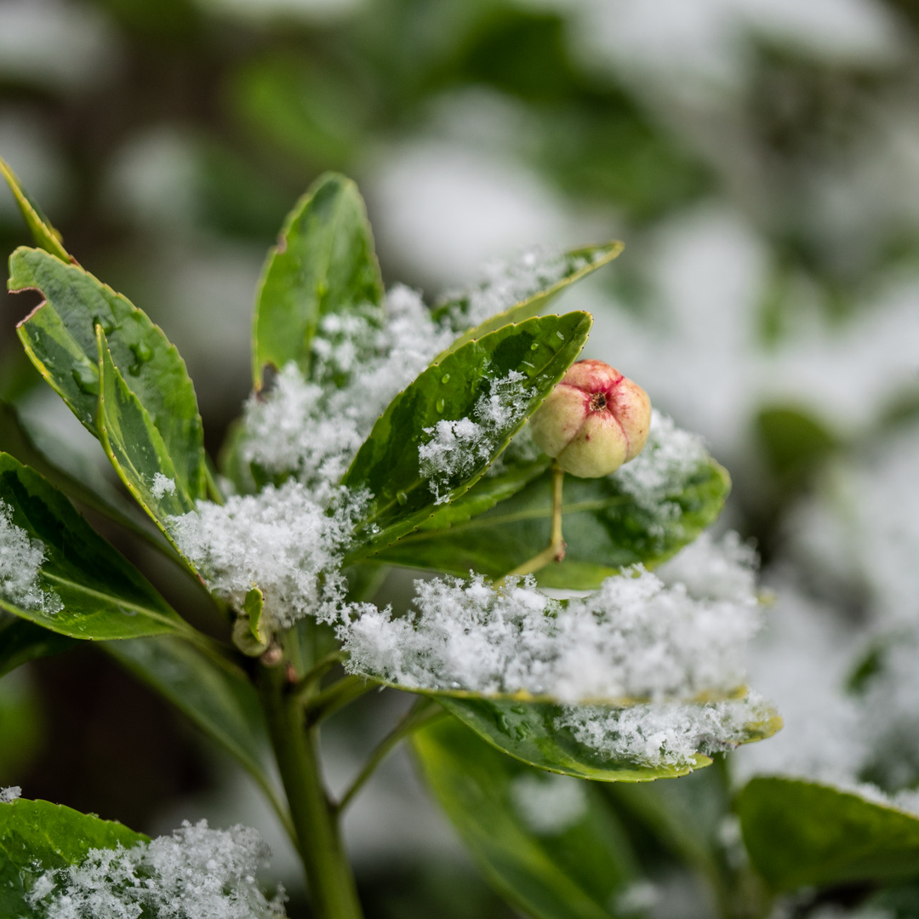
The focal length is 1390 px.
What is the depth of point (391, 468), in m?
0.10
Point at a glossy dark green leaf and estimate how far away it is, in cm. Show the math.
Location: (585, 527)
Edges: (379, 555), (723, 503)
Size in pixels = sqrt((723 - 379)**2 + (555 - 503)**2) = 348 px
Real size ~ 2.9 cm
Distance from the camera = focal length * real size / size in pixels = 1390 * 2.9 / 348 = 11.6 cm
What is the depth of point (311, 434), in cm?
11.2
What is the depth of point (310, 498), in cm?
10.9
